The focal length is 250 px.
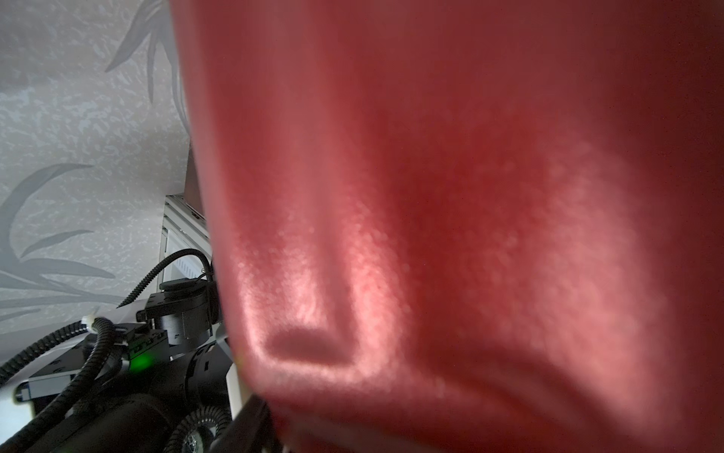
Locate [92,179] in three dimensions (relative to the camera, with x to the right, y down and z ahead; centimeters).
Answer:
(-49.4, -8.5, 48.1)

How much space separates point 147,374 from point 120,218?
0.493 m

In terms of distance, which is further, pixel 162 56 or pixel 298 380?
pixel 162 56

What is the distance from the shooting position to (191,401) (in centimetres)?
17.4

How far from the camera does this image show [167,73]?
50.5cm

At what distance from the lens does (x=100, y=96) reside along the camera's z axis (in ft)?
1.465

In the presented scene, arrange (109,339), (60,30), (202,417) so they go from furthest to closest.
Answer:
(60,30)
(109,339)
(202,417)

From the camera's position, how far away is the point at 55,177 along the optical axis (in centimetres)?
44.2

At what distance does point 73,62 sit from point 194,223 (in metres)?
0.295

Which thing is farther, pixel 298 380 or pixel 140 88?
pixel 140 88

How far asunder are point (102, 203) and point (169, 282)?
317mm

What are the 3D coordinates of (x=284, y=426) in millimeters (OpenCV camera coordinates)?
(-20, 54, 75)

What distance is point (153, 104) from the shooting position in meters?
0.508

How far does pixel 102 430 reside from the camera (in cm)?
13.6

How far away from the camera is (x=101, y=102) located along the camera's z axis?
45.0cm

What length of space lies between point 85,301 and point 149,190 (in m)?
0.257

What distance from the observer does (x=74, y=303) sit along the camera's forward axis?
52.9cm

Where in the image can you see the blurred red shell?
[450, 234]
